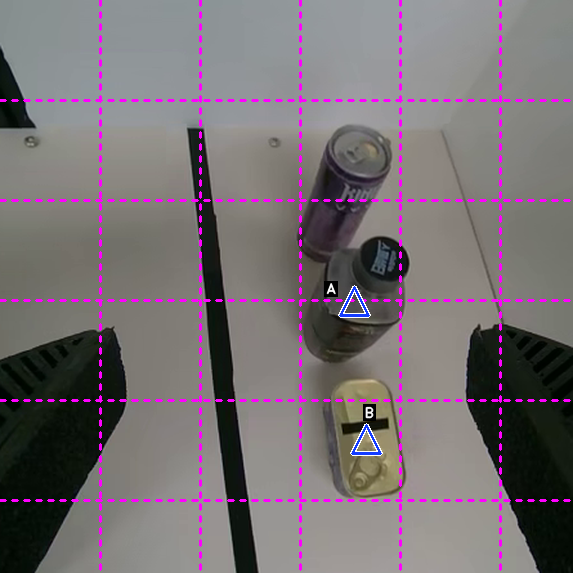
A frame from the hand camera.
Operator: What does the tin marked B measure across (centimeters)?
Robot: About 6.2 cm
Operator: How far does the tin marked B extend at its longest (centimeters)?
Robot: About 9.8 cm
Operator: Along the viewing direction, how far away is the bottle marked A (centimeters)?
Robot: About 39.1 cm
